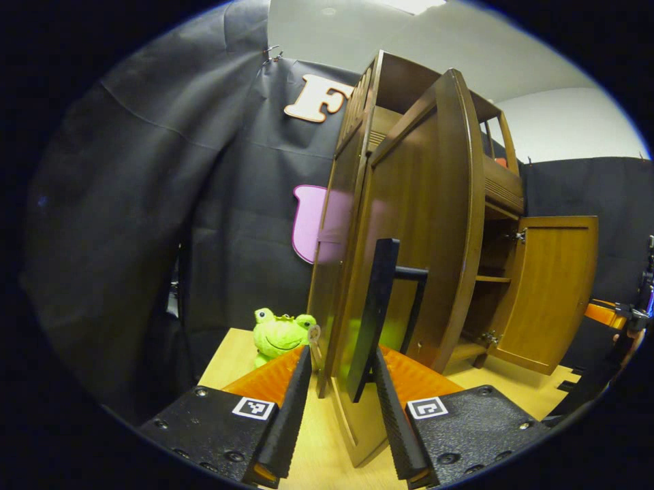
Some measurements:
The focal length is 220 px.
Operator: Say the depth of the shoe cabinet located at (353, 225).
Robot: Looking through the camera, the shoe cabinet located at (353, 225) is about 369 mm away.
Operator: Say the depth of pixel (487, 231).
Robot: Looking through the camera, pixel (487, 231) is about 632 mm away.
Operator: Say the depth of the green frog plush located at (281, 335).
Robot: Looking through the camera, the green frog plush located at (281, 335) is about 400 mm away.
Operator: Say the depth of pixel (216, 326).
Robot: Looking through the camera, pixel (216, 326) is about 614 mm away.
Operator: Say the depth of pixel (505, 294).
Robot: Looking through the camera, pixel (505, 294) is about 499 mm away.
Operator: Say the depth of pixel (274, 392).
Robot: Looking through the camera, pixel (274, 392) is about 75 mm away.
